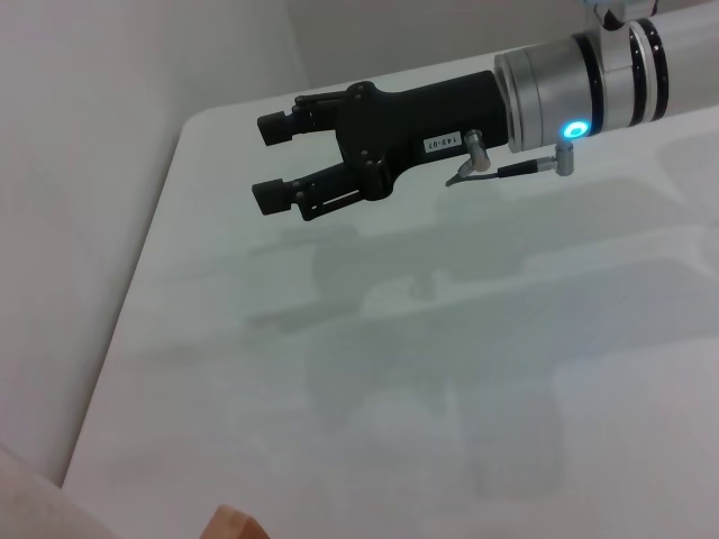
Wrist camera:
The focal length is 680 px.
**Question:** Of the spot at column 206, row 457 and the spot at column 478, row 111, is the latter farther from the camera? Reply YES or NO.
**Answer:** NO

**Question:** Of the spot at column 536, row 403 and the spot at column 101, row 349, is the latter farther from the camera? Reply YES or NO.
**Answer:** YES

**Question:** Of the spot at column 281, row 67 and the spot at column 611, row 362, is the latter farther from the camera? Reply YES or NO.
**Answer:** NO

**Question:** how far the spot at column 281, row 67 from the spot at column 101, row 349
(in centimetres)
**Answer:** 65

